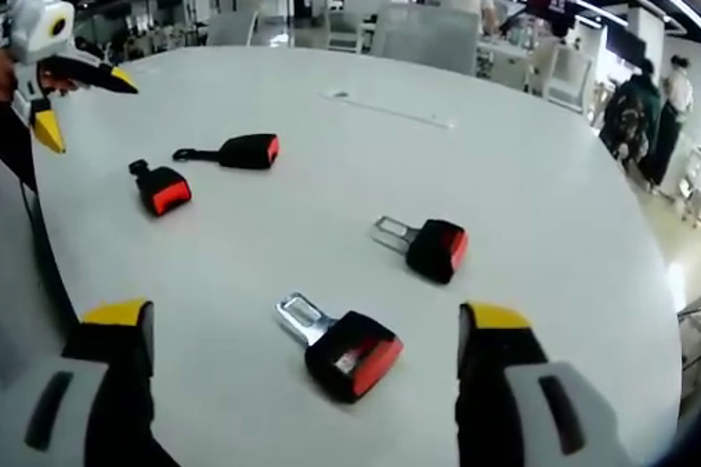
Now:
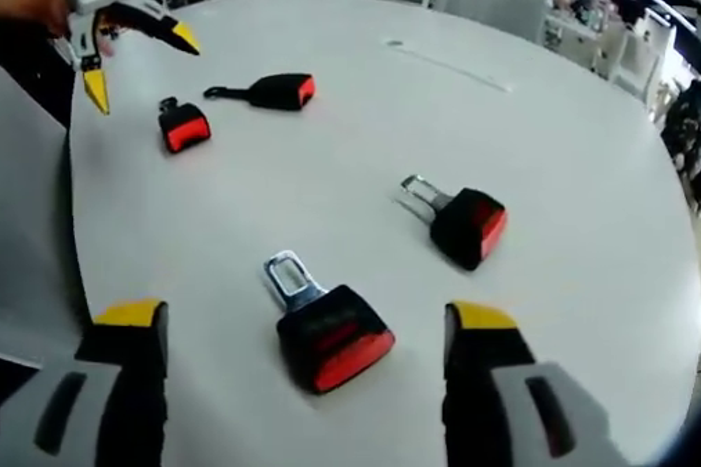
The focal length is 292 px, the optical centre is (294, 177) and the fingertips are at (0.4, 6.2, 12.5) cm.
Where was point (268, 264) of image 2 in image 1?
[280, 305]
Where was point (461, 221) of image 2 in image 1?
[432, 247]
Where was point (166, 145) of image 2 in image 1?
[149, 208]
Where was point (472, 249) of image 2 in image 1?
[444, 267]
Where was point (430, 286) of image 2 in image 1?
[416, 302]
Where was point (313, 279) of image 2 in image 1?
[323, 311]
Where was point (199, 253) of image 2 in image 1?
[209, 304]
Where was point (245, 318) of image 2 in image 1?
[267, 351]
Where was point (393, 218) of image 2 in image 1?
[372, 254]
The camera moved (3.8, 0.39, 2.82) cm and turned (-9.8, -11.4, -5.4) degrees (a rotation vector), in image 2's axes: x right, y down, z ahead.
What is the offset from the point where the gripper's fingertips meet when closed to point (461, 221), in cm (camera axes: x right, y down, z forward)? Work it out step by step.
In image 1: (432, 247)
Lens distortion: too large to triangulate
Depth ~ 16.4 cm
Right of the camera ~ 10.7 cm
Down from the camera ~ 2.8 cm
From the fingertips = (right, down, depth) - fingertips = (10.7, 2.8, 16.4) - (0.4, 6.2, 12.5) = (10.3, -3.4, 3.9) cm
Between the fingers? no
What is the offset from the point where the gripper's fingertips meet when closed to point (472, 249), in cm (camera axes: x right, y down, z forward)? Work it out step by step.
In image 1: (444, 267)
Lens distortion: too large to triangulate
Depth ~ 15.5 cm
Right of the camera ~ 11.2 cm
Down from the camera ~ 4.5 cm
From the fingertips = (right, down, depth) - fingertips = (11.2, 4.5, 15.5) - (0.4, 6.2, 12.5) = (10.8, -1.7, 3.0) cm
Between the fingers? no
